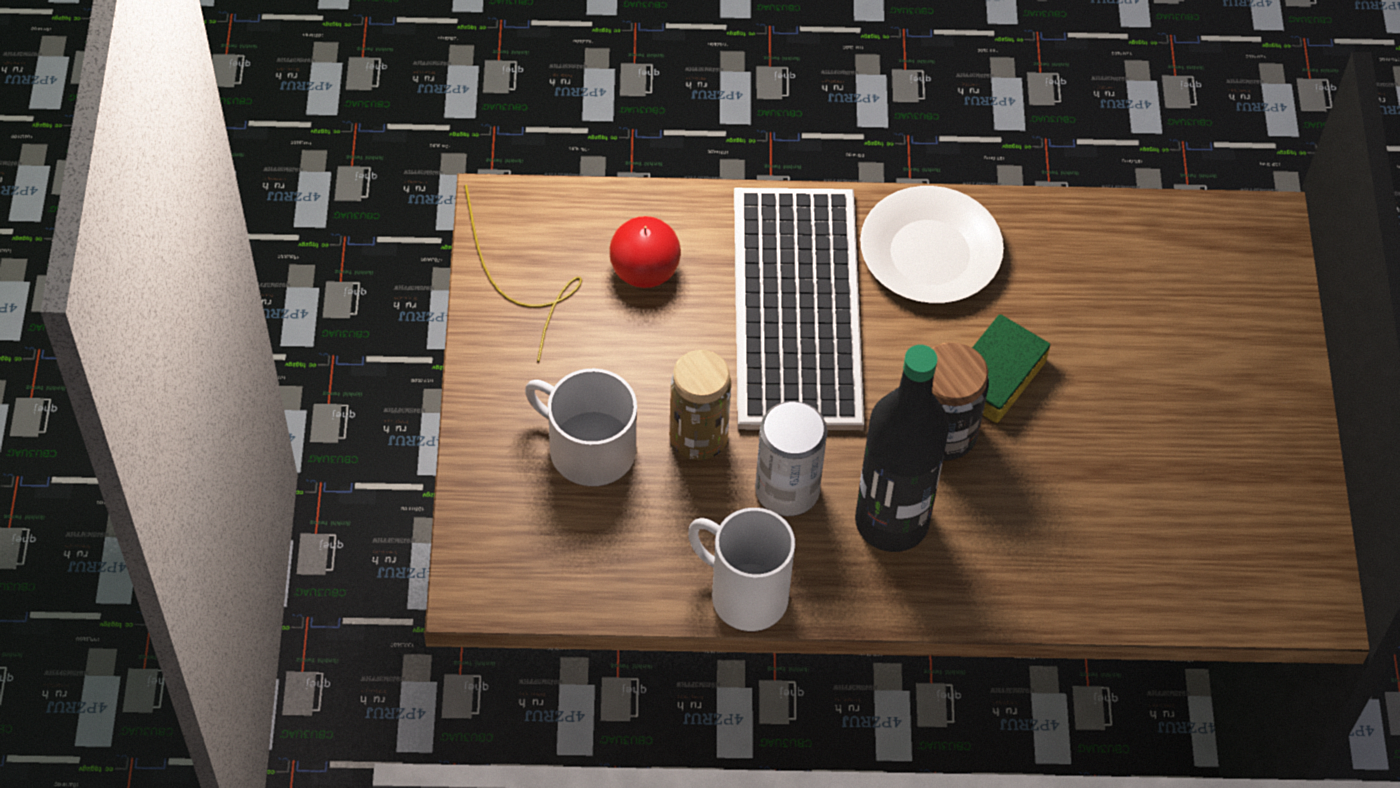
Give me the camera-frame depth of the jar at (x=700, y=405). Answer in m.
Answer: roughly 2.60m
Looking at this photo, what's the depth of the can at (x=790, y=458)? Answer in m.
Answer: roughly 2.55m
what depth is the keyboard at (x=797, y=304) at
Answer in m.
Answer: roughly 2.77m
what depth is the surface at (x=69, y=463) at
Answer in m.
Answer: roughly 3.45m
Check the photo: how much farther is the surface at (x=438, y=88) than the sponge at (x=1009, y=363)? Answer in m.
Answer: roughly 1.08m
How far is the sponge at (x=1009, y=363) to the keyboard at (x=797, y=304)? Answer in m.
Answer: roughly 0.23m
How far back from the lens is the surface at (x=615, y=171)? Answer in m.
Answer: roughly 3.73m
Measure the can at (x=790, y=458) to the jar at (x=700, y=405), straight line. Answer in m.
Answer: roughly 0.11m
